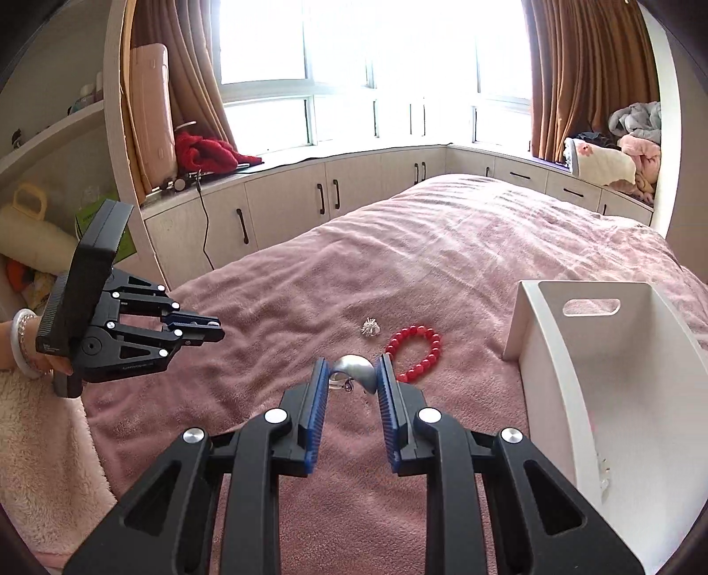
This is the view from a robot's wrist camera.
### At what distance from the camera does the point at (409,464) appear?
66 mm

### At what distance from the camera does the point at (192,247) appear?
742 mm

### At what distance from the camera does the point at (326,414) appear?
219 mm

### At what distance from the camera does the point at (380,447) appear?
188 mm

